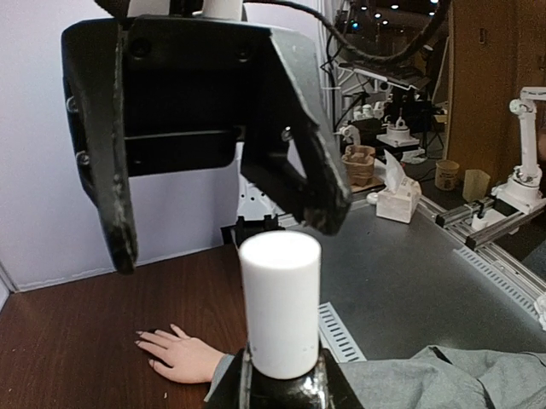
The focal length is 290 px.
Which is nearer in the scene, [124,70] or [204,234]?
[124,70]

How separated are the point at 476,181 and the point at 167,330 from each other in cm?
272.5

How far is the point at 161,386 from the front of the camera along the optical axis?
370 mm

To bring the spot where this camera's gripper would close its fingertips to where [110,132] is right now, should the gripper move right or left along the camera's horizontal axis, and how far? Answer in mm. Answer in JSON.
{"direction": "left", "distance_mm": 40}

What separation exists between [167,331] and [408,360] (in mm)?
406

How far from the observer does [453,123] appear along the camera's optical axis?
245.3 centimetres

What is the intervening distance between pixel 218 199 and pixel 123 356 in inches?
16.90

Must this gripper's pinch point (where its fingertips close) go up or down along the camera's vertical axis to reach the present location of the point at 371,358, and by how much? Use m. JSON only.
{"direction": "down", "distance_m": 0.171}

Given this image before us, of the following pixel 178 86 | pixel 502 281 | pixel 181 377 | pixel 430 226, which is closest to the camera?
pixel 178 86

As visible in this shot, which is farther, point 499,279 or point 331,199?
point 499,279

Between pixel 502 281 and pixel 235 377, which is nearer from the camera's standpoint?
pixel 235 377

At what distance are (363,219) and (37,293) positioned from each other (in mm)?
911

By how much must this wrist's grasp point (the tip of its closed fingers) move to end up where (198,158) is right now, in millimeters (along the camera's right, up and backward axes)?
(-38, 78, -32)

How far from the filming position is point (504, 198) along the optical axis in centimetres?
69.1

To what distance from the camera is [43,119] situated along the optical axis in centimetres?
47.5

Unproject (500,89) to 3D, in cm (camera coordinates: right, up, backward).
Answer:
(191.5, 108.4, -183.7)

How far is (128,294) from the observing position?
561mm

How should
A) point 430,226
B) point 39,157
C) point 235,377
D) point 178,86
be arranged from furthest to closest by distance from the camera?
point 430,226 > point 39,157 > point 178,86 > point 235,377

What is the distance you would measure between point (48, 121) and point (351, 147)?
92.9 centimetres

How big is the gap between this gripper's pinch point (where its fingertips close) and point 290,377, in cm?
3.8

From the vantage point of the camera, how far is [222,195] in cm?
70.7

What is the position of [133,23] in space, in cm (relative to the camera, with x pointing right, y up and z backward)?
(-5.1, 6.6, -7.6)

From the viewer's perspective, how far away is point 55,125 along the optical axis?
1.615ft

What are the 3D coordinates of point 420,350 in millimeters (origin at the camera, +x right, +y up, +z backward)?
(221, -218, -384)

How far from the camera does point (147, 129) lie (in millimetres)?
108

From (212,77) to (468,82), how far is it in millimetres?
2944

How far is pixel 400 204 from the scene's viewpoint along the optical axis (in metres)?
0.685
